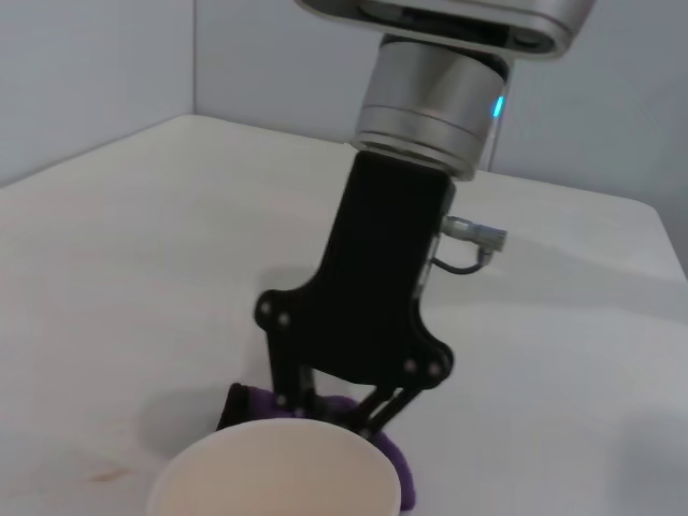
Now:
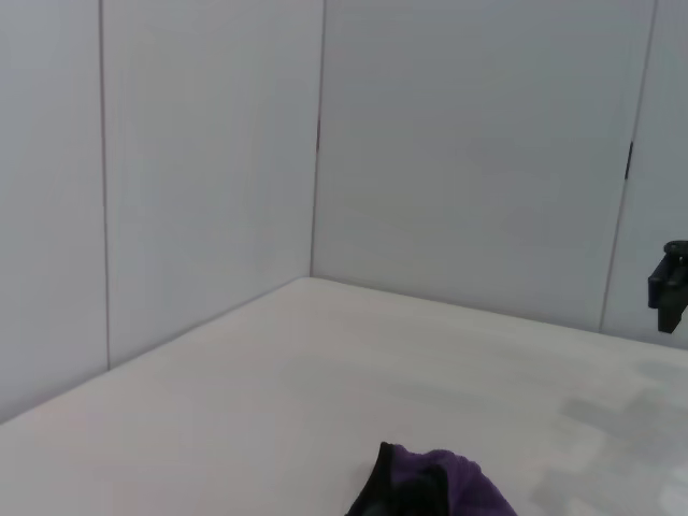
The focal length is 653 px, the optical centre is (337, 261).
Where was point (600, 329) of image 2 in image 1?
[488, 167]
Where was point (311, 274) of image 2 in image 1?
[194, 111]
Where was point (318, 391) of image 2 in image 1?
[195, 230]
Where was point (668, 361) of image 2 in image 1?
[549, 197]
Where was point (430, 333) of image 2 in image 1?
[319, 172]
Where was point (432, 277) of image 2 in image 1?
[324, 115]
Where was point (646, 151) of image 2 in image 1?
out of view
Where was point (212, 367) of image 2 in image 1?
[75, 205]
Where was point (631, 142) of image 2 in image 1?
out of view
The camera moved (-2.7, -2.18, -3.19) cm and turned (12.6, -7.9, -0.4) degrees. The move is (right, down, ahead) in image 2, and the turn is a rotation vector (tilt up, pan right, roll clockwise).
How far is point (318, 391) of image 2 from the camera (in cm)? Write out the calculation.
In image 1: (195, 230)
Lens distortion: small
Corrected for the turn = (195, 230) rotated by (-12.6, 7.9, 0.4) degrees = (286, 373)
Shift in x = 286 − 318 = -32 px
Pixels from centre = 286 − 337 = -51 px
Depth = (focal length × move right − pixels from centre × move ahead) / shift = (653 × (-2.7) − (-51) × (-3.19)) / (-32) = (-1763.1 − 162.69) / (-32) = -1925.79 / (-32) = 60.2 cm
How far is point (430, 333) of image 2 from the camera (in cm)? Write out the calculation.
In image 1: (319, 172)
Lens distortion: small
Corrected for the turn = (319, 172) rotated by (-12.6, 7.9, 0.4) degrees = (410, 317)
Shift in x = 410 − 430 = -20 px
Pixels from centre = 410 − 337 = 73 px
Depth = (focal length × move right − pixels from centre × move ahead) / shift = (653 × (-2.7) − 73 × (-3.19)) / (-20) = (-1763.1 − (-232.87)) / (-20) = -1530.23 / (-20) = 76.5 cm
